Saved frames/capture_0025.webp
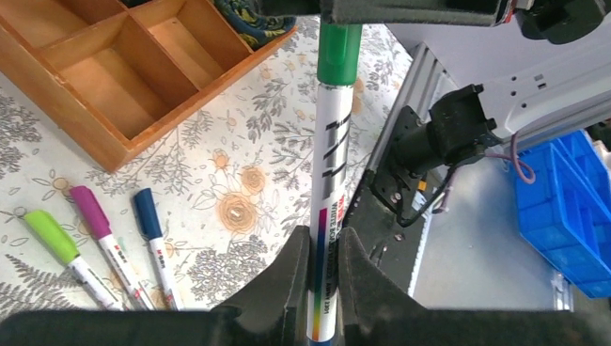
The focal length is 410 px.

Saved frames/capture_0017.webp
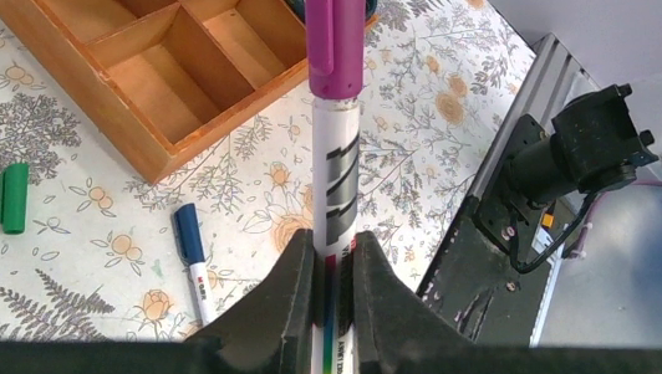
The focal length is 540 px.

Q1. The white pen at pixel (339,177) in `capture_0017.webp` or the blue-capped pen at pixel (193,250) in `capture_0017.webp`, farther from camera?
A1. The blue-capped pen.

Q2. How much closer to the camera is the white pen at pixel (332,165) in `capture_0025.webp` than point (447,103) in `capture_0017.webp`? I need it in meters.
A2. 0.469 meters.

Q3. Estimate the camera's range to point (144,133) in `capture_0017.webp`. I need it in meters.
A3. 0.334 meters.

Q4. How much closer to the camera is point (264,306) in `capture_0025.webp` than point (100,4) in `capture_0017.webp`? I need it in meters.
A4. 0.322 meters.

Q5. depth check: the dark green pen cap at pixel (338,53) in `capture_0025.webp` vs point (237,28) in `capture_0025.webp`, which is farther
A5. Point (237,28) in `capture_0025.webp`.

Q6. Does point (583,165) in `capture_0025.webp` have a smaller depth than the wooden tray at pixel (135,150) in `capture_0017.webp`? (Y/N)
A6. N.

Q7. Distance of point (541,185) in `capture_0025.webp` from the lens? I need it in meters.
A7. 0.751 meters.

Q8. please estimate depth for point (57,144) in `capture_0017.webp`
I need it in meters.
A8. 0.346 meters.

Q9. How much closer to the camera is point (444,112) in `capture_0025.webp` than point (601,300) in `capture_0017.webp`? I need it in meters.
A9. 0.096 meters.

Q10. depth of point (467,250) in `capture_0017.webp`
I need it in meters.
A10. 0.506 meters.

